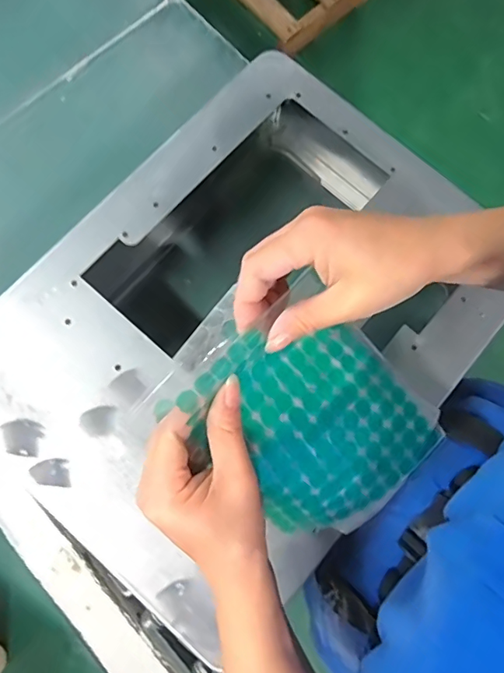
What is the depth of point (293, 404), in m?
0.28
